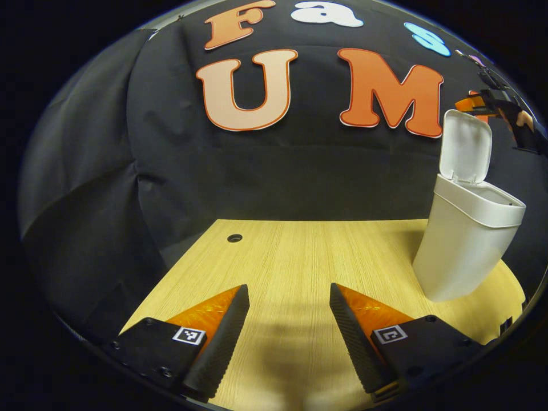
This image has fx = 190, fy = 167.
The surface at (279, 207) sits 0.610 m from the camera.
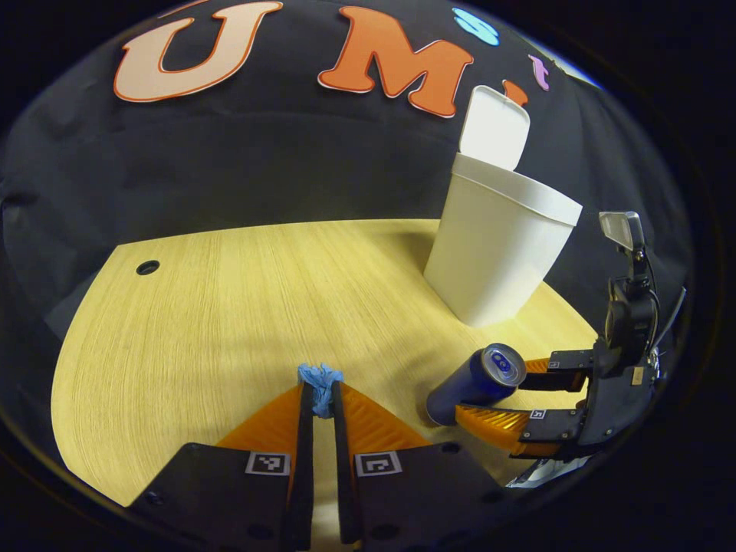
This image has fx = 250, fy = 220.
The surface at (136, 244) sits 0.362 m from the camera.
